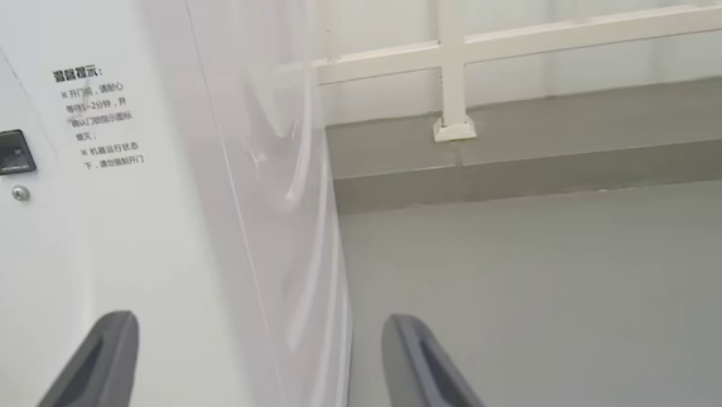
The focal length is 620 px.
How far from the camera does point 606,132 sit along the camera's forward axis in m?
1.046

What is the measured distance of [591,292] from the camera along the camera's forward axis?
0.832 metres

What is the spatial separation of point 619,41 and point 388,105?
1.180 feet

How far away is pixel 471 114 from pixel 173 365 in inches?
36.45

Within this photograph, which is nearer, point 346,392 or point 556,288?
point 346,392

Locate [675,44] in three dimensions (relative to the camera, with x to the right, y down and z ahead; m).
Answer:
(0.497, -0.252, 1.102)

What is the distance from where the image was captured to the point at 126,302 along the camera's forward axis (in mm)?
292

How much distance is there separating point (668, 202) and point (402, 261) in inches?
15.01

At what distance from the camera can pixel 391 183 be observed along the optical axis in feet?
3.416

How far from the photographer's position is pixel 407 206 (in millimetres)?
1052

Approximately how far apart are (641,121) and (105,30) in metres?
0.983

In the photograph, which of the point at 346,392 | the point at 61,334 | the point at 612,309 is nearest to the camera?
the point at 61,334

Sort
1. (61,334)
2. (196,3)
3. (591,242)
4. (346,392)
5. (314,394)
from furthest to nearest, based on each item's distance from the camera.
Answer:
(591,242) → (346,392) → (314,394) → (61,334) → (196,3)

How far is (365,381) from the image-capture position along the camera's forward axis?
73.6 cm

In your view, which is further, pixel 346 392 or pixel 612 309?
pixel 612 309

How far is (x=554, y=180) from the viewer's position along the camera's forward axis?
3.361 ft

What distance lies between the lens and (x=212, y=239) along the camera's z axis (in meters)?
0.279

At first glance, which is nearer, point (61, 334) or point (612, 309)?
point (61, 334)

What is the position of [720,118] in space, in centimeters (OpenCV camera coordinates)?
(52.9, -12.6, 103.4)

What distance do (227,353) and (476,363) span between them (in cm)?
49.9

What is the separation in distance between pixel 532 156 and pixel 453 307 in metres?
0.310

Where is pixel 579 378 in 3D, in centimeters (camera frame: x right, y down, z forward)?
(23.3, 19.0, 71.4)

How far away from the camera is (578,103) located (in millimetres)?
1141
